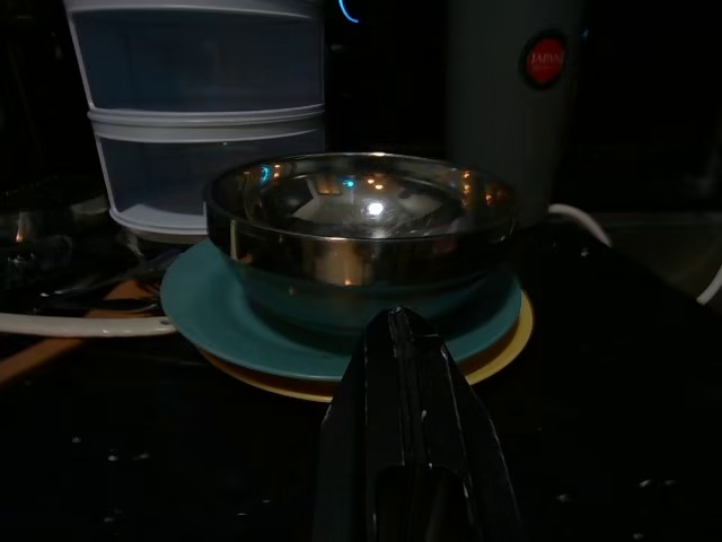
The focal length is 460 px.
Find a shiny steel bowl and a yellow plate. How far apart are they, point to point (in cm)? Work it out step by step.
Shiny steel bowl: at (332, 239), depth ≈ 19.8 cm
Yellow plate: at (498, 356), depth ≈ 23.6 cm
Offset in the image plane ≈ 10.1 cm
Depth offset = 23.6 - 19.8 = 3.8 cm
Distance = sqrt(offset in the image plane^2 + depth offset^2) = sqrt(10.1^2 + 3.8^2) = 10.8 cm
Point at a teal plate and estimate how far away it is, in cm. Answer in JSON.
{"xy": [207, 305], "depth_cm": 26.1}
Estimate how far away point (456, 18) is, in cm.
42.4
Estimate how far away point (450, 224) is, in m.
0.279
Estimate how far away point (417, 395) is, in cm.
7.6
